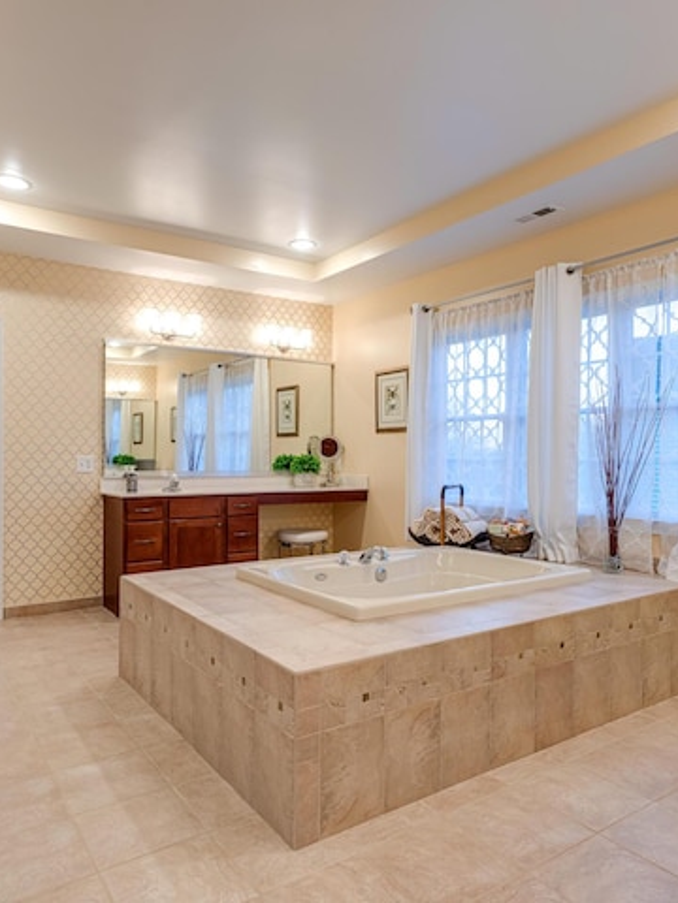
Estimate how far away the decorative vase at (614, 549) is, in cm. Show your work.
Edge pixels: (614, 519), (614, 573)
Actual span ≈ 29.0 cm
Apparent span = 573 − 519 = 54 px
Focal length ≈ 640 px
Depth = focal length × actual span ÷ apparent span = 640 × 29.0 ÷ 54 = 343.7 cm
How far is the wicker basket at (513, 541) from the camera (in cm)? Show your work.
Edge pixels: (488, 541), (533, 539)
Actual span ≈ 27.4 cm
Apparent span = √((533 − 488)² + (541 − 539)²) = 45 px
Depth = focal length × actual span ÷ apparent span = 640 × 27.4 ÷ 45 = 389.7 cm
